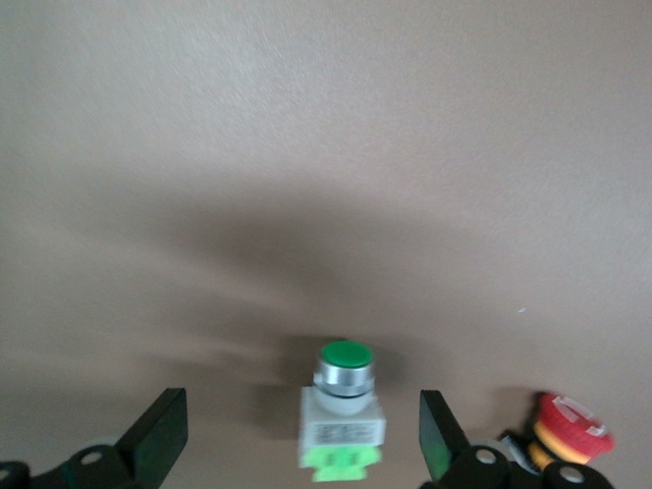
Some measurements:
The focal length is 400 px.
How far off are the gripper fingertips from the green round cap at pixel column 346, row 354?
=> Roughly 3.7cm.
